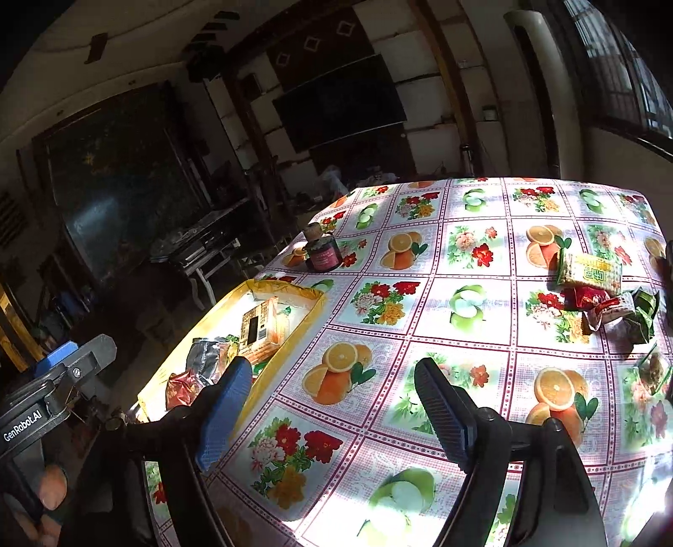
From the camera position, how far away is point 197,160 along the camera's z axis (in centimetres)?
290.0

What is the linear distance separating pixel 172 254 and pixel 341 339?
1.689 metres

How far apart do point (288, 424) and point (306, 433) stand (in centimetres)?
2.7

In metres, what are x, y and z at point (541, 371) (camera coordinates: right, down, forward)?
(0.205, 0.079, 0.181)

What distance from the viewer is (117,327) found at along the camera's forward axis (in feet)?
6.608

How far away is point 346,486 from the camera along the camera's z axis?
0.579 ft

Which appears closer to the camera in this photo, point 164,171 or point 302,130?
point 302,130

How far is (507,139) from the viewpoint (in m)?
1.437

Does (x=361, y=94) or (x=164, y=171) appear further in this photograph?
(x=164, y=171)

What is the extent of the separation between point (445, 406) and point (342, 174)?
2.746 m

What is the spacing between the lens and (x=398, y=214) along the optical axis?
0.507 metres

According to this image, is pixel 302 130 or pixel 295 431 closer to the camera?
pixel 295 431

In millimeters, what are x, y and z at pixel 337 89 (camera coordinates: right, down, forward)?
(46, -1849, 1855)

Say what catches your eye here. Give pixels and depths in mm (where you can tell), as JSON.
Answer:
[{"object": "green-and-yellow wafer pack", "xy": [589, 272]}, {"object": "fruit-and-flower cloth", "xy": [463, 261], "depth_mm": 355}]

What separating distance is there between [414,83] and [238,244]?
204.1 centimetres

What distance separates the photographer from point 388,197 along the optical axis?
567 millimetres

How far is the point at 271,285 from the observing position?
438 mm

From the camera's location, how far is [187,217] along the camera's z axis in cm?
290.5
